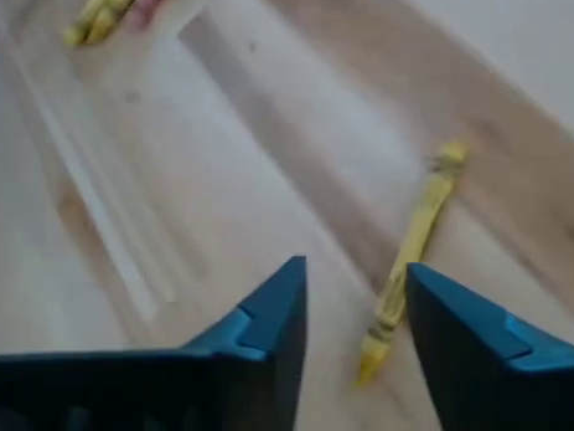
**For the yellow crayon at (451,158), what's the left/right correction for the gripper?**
Right by 34 mm

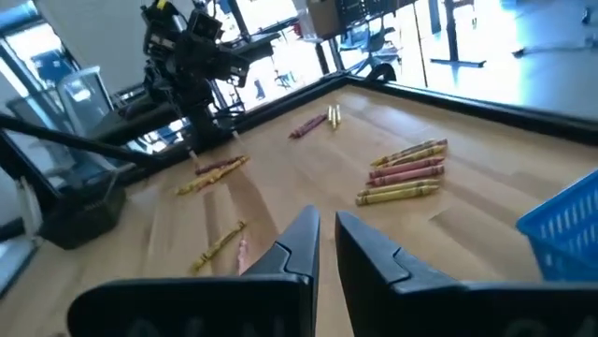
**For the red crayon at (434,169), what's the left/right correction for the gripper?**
Right by 140 mm

